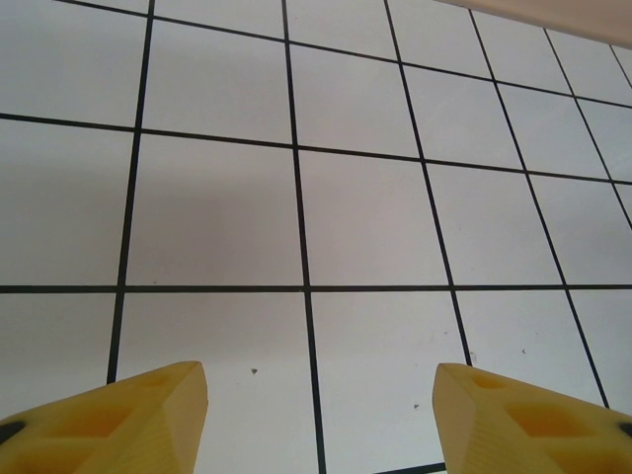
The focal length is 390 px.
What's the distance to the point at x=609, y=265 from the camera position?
31.1 centimetres
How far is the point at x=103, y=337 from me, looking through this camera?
18.8 centimetres
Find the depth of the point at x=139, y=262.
20.7 centimetres
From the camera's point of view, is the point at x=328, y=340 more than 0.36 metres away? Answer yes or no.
no
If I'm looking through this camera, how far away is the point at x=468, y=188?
29.9 centimetres
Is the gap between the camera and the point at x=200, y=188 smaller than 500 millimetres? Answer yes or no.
yes
